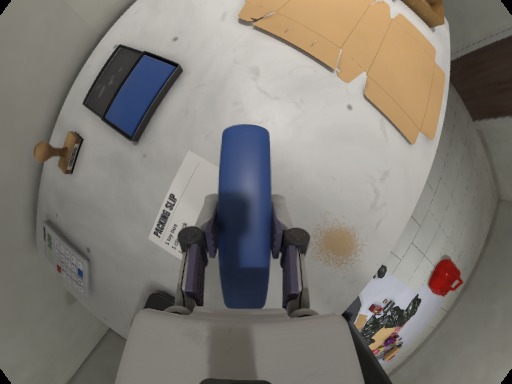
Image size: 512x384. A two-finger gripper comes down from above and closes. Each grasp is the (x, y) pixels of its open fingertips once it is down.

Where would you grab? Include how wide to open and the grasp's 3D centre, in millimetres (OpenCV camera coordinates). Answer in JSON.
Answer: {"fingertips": [[46, 171], [59, 132]], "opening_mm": 65, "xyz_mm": [-286, -56, 146]}

